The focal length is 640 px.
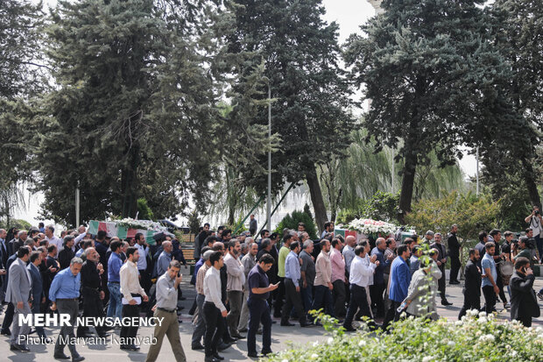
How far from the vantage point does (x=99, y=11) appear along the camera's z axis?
70.1ft

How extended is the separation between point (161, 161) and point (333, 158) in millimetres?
16910

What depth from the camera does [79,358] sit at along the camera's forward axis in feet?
34.3

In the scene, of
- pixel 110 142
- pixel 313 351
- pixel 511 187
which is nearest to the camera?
pixel 313 351

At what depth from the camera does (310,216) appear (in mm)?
32594

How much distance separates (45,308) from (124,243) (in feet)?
7.86

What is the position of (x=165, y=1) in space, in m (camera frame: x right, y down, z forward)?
(-4.36, -7.41, 26.30)

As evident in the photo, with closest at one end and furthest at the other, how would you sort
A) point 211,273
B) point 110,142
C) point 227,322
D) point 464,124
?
point 211,273 < point 227,322 < point 110,142 < point 464,124

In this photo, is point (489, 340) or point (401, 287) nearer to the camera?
point (489, 340)

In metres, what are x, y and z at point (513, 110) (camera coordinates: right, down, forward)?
(10.58, -3.06, 27.83)

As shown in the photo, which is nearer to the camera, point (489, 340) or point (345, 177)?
point (489, 340)

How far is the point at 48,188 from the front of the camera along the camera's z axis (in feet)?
82.3

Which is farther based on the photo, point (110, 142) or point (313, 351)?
point (110, 142)

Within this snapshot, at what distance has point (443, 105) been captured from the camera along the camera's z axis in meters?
26.7

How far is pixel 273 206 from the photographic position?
37000mm

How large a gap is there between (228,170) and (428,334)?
104ft

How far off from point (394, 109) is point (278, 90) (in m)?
5.62

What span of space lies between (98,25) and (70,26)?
1.80 m

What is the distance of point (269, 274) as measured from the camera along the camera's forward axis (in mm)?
15242

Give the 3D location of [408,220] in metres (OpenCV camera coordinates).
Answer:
(5.20, 1.49, 24.14)

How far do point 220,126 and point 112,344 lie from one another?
12.5 m

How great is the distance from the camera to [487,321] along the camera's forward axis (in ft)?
26.2

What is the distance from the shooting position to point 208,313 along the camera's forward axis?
10.1m
